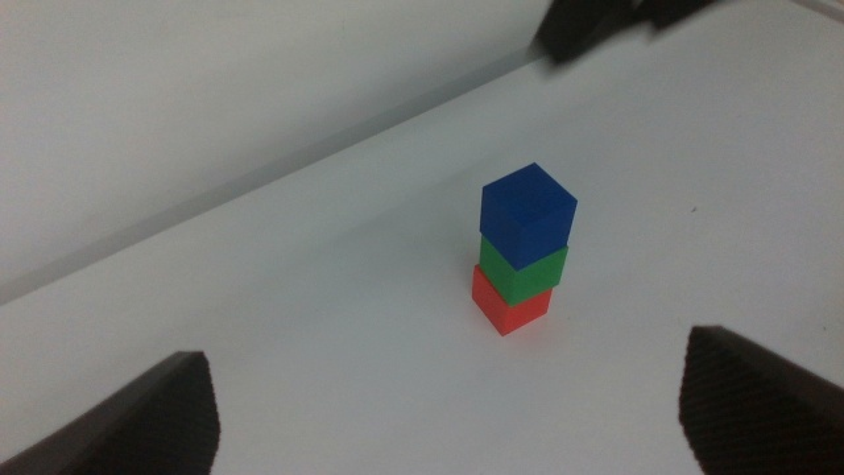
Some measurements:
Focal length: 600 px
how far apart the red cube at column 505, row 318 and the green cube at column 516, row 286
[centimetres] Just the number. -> 4.6
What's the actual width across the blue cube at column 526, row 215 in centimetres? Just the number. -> 7.2
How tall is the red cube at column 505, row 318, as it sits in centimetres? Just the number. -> 4.2
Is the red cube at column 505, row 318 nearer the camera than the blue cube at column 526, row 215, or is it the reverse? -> blue cube
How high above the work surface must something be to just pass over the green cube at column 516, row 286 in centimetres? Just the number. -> 9.2
